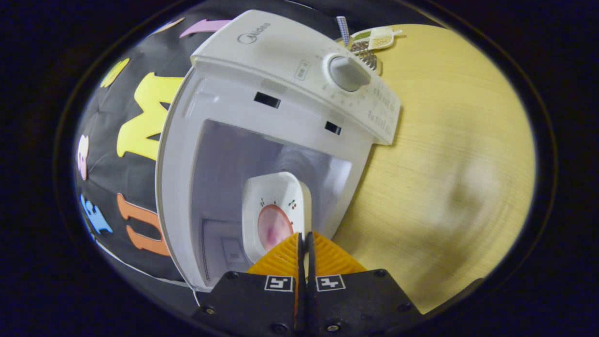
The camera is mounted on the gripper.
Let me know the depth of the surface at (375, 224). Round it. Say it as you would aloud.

eighteen centimetres

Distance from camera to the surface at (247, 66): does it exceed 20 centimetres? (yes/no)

no

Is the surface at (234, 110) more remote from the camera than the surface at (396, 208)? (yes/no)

no

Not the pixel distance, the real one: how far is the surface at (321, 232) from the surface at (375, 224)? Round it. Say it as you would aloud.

eight centimetres

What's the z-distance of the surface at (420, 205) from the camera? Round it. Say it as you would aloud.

thirteen centimetres

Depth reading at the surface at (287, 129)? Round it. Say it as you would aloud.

thirteen centimetres

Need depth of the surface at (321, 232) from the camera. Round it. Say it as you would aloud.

twenty-one centimetres

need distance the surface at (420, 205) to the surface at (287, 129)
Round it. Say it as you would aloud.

seventeen centimetres

